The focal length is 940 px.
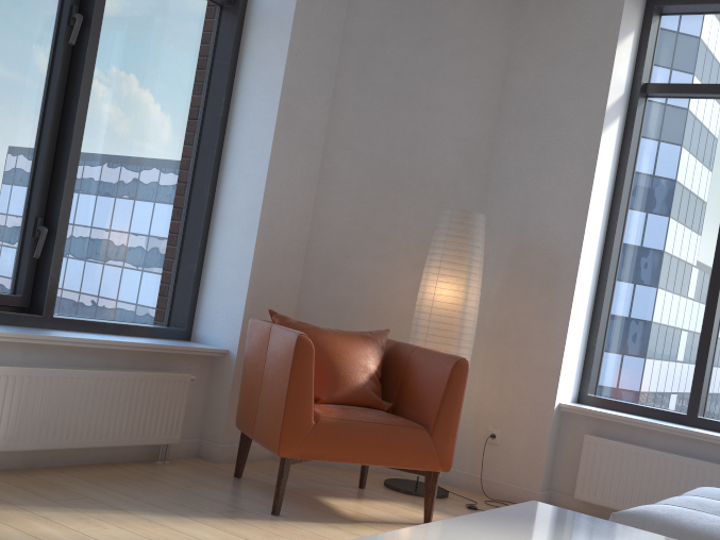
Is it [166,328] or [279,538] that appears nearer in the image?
[279,538]

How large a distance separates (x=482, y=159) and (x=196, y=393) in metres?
2.15

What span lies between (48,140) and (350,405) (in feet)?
6.07

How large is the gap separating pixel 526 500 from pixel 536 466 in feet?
0.64

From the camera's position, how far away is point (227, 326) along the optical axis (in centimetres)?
504

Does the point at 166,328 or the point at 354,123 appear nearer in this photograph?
the point at 166,328

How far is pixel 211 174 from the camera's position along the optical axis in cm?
516

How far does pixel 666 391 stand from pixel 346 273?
6.37 ft

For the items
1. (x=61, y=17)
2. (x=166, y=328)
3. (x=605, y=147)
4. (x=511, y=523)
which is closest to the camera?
(x=511, y=523)

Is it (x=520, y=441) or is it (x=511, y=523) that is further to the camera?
(x=520, y=441)

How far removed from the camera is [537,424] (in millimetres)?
5239

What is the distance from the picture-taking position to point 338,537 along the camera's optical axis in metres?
3.81

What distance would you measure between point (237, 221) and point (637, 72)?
2.48m

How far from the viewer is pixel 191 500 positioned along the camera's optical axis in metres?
4.03

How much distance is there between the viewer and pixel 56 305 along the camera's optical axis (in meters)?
4.55

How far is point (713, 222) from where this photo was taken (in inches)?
210

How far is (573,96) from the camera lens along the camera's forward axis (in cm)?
537

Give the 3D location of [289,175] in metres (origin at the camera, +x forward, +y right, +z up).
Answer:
(5.18, -0.38, 0.51)

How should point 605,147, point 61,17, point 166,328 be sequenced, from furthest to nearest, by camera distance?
point 605,147 > point 166,328 > point 61,17

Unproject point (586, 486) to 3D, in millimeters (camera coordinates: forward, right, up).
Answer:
(5089, 1232, -1177)

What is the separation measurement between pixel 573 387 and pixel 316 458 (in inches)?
77.8

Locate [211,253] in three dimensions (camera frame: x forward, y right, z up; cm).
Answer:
(517, -81, 9)

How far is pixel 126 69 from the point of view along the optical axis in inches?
187
